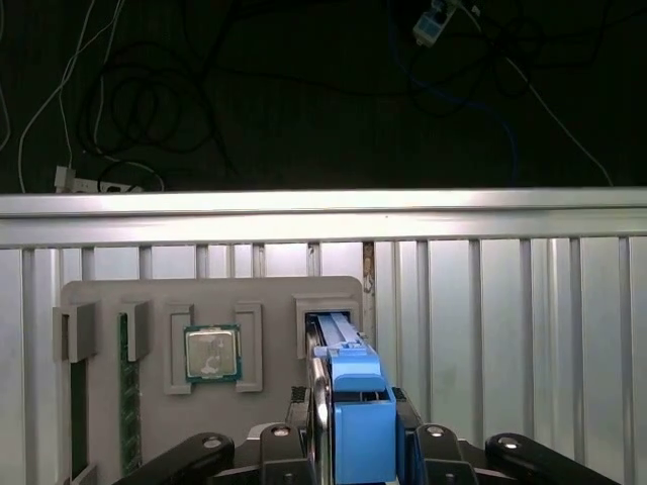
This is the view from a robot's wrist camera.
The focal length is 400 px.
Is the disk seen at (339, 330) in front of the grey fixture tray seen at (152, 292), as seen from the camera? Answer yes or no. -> yes
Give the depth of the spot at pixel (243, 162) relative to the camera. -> 111.8 cm
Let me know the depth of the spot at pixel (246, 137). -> 111.8 cm
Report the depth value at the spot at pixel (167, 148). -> 110.7 cm
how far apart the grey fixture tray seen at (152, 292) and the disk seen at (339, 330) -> 14.7 cm
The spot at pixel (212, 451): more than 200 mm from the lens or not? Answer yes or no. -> no
